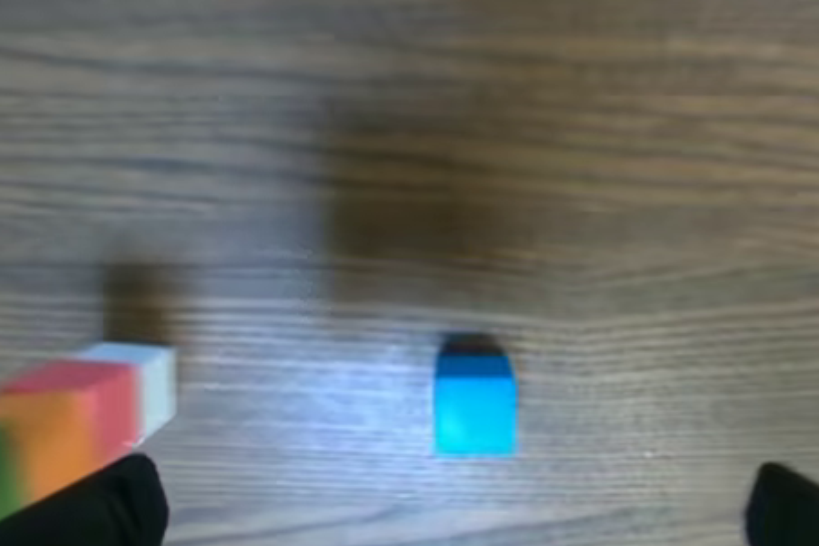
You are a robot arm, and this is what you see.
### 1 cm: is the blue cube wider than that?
yep

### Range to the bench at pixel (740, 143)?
roughly 19.8 cm

